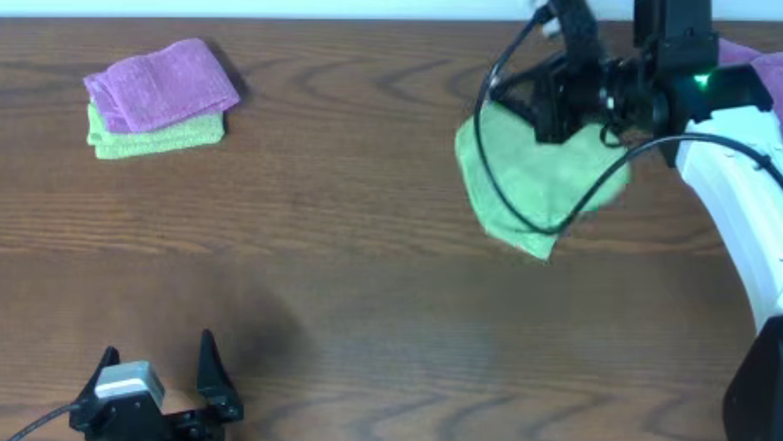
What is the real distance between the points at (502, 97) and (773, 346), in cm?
40.4
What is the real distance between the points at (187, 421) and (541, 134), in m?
0.403
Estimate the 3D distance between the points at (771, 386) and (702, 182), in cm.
17.2
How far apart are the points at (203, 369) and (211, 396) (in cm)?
2.6
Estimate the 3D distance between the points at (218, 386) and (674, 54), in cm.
47.0
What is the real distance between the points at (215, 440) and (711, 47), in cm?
54.6
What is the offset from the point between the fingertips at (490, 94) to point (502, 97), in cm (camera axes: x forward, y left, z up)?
-0.9, -1.1, -0.6
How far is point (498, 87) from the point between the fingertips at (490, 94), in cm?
1.8
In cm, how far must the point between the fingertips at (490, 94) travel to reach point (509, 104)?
2.7
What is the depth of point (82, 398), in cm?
70.0
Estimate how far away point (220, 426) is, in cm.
72.5
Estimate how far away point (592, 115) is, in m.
0.704
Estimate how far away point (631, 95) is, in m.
0.672
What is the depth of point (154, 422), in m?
0.681
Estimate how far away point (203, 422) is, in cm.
68.3
